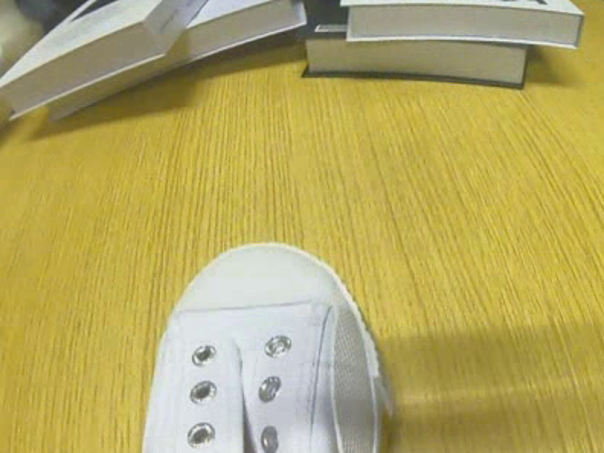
[INFO] 3D dist the white canvas shoe at (261, 406) to the spot at pixel (519, 308) (cm): 14
[INFO] the white canvas shoe at (261, 406) depth value (cm): 15
[INFO] the spot at pixel (122, 296) rearward offset from the spot at pixel (519, 308) (cm): 5
[INFO] more distant: the spot at pixel (247, 211) or the spot at pixel (403, 423): spot at pixel (247, 211)
[INFO] less depth (the spot at pixel (19, 375) vs the spot at pixel (35, 22)): spot at pixel (19, 375)
[INFO] the spot at pixel (16, 127) range from camera (cm): 43
[INFO] distance between the spot at pixel (122, 296) and the spot at pixel (247, 211) (cm): 9
